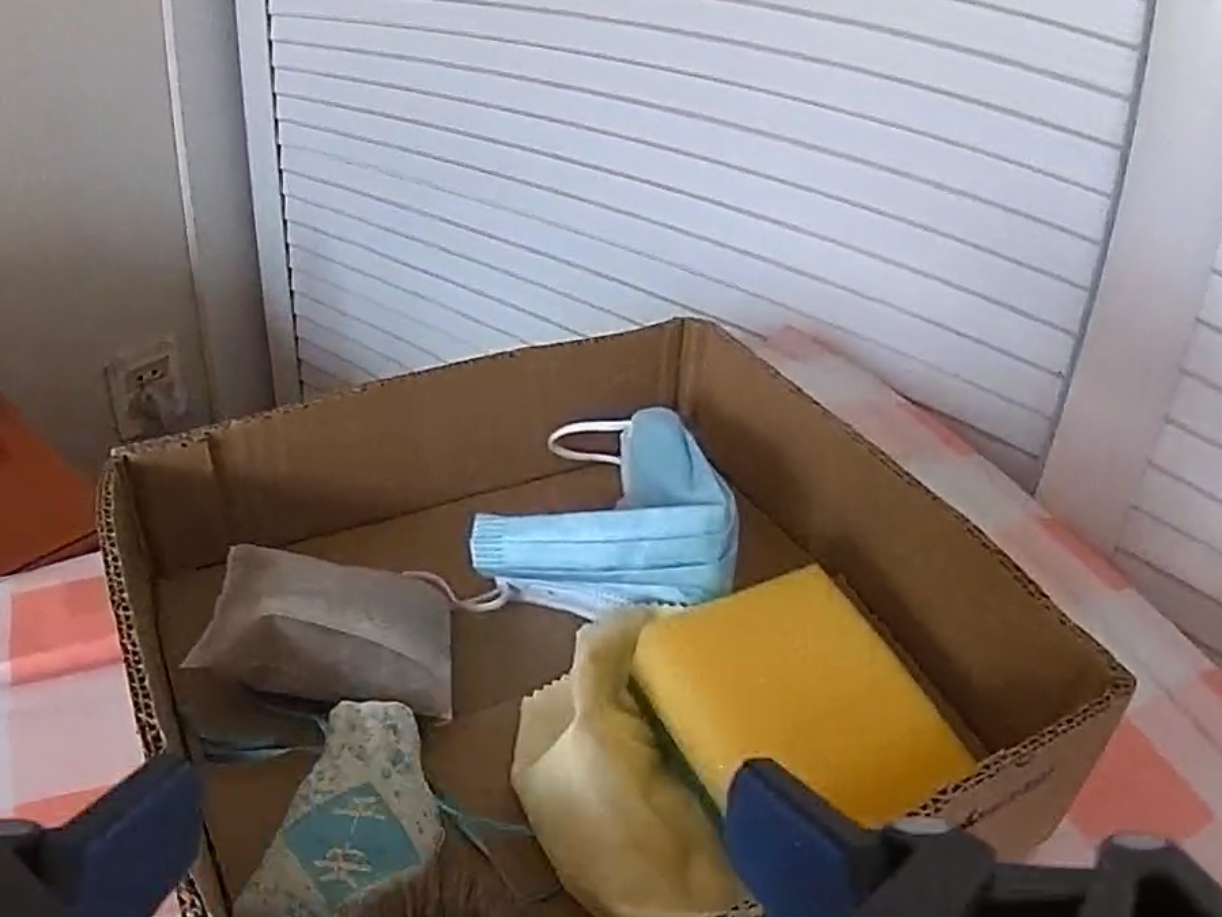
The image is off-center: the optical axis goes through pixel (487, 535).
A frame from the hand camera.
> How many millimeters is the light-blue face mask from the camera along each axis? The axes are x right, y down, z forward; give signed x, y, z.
[63, 4, 316]
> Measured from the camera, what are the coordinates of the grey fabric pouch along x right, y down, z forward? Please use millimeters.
[-48, 30, 309]
